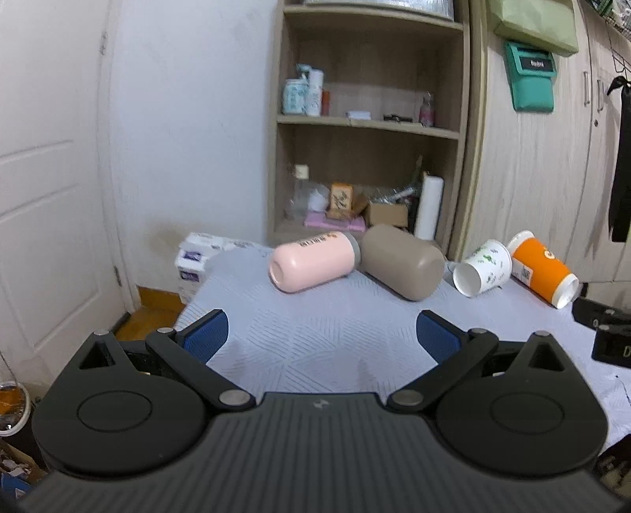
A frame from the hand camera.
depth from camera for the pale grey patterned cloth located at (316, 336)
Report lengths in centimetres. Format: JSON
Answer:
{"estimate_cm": 29.2}
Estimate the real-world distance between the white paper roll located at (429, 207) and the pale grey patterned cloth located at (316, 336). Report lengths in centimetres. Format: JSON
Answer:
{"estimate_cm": 60.6}
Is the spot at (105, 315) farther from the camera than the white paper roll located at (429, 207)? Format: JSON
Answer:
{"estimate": true}
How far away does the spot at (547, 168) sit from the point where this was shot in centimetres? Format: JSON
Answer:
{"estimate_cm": 57.2}
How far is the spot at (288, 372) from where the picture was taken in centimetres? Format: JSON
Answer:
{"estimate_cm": 24.2}
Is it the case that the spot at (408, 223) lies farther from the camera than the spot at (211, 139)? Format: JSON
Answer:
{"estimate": false}
